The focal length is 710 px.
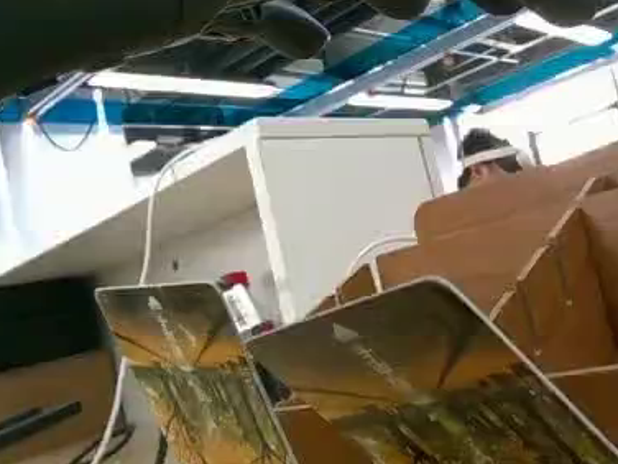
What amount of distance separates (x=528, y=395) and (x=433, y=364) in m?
0.016

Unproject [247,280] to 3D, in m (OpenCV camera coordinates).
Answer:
(-0.064, 0.051, 0.786)

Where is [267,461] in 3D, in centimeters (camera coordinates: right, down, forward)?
(-0.9, 5.5, 17.7)

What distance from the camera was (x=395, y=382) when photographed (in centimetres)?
12.1

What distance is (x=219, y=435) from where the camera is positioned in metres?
0.187

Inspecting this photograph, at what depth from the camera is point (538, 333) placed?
0.654 feet

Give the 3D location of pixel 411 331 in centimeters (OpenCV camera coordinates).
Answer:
(1.6, 1.5, 10.9)

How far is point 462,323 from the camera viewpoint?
10.2 cm

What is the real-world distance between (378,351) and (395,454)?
0.108 feet

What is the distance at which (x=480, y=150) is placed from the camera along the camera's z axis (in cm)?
206.3

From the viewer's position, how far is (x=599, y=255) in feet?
0.761

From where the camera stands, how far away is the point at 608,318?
0.762ft

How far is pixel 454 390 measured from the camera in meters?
0.114

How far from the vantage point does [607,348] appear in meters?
0.228
